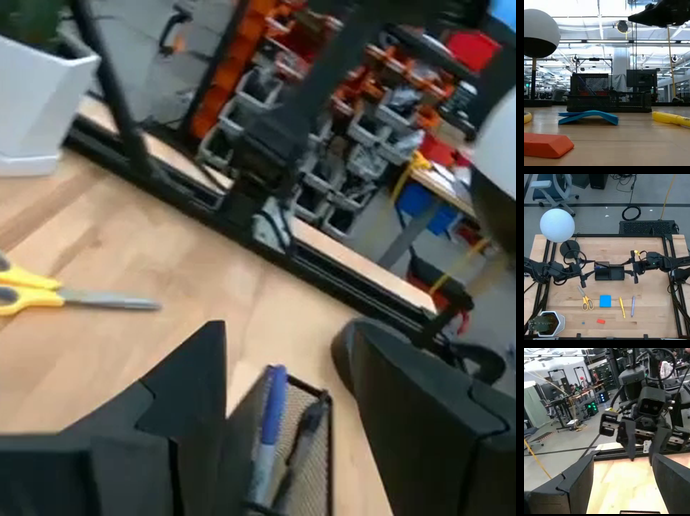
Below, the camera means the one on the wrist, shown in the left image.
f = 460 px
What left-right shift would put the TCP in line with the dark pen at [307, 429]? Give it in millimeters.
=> right by 31mm
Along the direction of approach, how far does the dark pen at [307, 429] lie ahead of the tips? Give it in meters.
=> 0.141m
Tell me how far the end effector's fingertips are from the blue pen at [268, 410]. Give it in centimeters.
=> 20.2cm
